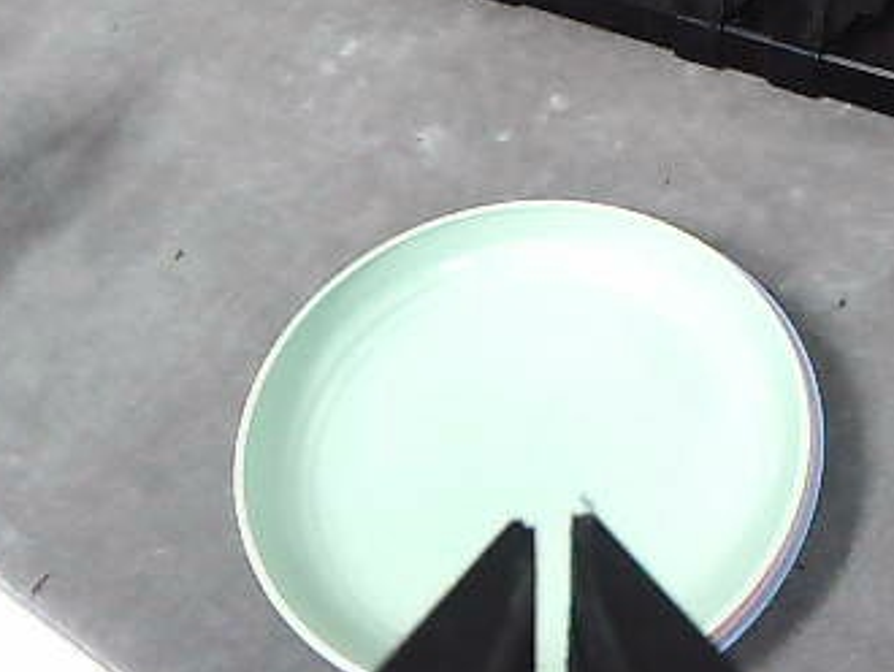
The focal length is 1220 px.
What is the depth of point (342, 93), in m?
0.600
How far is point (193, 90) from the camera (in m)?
0.627
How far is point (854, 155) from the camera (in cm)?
50.6
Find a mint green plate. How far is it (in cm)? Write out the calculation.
Pixel: (535, 364)
Edge pixels: (262, 581), (792, 332)
Apparent size = √((792 − 262)² + (581 − 332)²) = 586 px
Actual size ≈ 20.5 cm
Distance from the camera = focal length × actual size ÷ apparent size = 1220 × 20.5 ÷ 586 = 42.7 cm
